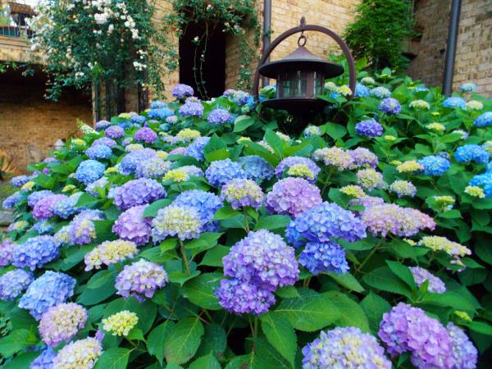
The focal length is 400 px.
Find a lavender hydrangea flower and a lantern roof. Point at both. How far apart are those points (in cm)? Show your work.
Lavender hydrangea flower: at (325, 225), depth ≈ 85.9 cm
Lantern roof: at (301, 65), depth ≈ 168.3 cm
Offset in the image plane ≈ 59.2 cm
Depth offset = 168.3 − 85.9 = 82.4 cm
Distance = √(offset in the image plane² + depth offset²) = √(59.2² + 82.4²) = 101.5 cm
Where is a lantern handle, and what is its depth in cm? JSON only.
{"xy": [302, 30], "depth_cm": 171.9}
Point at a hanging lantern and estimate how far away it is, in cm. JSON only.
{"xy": [301, 74], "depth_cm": 169.4}
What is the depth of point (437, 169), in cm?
131.1
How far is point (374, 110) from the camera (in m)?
1.789
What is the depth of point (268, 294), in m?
0.816
